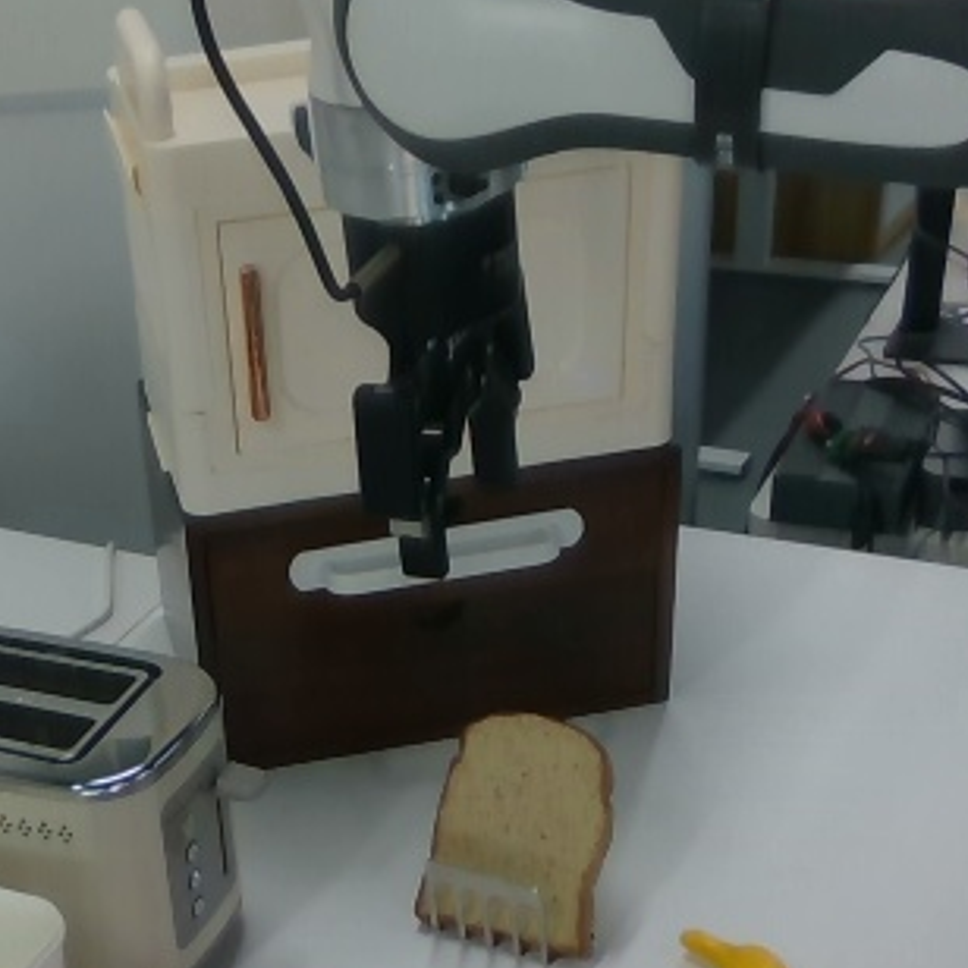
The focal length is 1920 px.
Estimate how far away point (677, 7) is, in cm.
60.3
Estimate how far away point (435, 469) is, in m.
0.85
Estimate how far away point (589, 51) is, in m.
0.62
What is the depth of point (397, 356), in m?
0.84
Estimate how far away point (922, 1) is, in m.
0.58
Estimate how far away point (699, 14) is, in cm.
60.1
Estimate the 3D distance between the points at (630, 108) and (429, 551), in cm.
27.8
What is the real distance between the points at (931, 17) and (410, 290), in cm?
28.1
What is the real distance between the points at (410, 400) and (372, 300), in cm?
5.2
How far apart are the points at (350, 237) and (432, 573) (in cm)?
15.6
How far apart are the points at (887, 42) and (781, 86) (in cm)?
3.4
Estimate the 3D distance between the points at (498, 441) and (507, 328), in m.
0.06
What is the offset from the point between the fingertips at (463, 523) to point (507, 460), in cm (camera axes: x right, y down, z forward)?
2.4, -3.3, 2.0
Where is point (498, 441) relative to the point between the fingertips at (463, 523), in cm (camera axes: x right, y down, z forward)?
1.9, -4.2, 1.6
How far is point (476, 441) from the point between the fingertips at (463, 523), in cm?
4.9
